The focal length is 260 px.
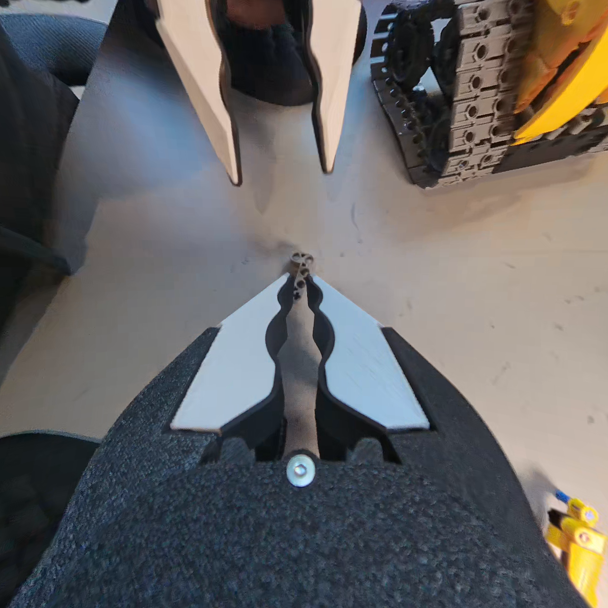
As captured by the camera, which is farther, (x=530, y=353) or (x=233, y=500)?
(x=530, y=353)

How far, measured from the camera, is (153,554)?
42mm

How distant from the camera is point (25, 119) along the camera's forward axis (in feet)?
0.53

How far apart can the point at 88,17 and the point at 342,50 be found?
40.9cm

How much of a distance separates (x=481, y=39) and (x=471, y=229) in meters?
0.10

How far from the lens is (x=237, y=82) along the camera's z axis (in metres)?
0.20

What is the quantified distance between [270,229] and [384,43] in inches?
6.69

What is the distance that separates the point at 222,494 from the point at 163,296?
143 mm

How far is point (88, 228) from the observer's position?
0.566 ft

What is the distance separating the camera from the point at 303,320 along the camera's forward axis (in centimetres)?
16.3

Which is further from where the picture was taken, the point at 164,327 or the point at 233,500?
the point at 164,327

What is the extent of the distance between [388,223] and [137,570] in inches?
7.45

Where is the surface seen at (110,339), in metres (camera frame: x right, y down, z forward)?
(-0.116, 0.021, 0.157)

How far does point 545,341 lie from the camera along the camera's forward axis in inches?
6.43

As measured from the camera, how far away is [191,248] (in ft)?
0.56

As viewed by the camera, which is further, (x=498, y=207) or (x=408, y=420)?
(x=498, y=207)

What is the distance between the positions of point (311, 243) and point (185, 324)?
96 millimetres

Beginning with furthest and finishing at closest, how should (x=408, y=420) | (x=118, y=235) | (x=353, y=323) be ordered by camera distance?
(x=118, y=235), (x=353, y=323), (x=408, y=420)

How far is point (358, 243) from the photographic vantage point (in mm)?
176

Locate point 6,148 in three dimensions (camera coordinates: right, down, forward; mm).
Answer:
(-173, -90, 150)

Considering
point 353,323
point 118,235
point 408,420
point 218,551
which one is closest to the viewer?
point 218,551

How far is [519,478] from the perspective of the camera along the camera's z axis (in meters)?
0.14

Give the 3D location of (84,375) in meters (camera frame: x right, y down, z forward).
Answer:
(-0.128, 0.041, 0.152)
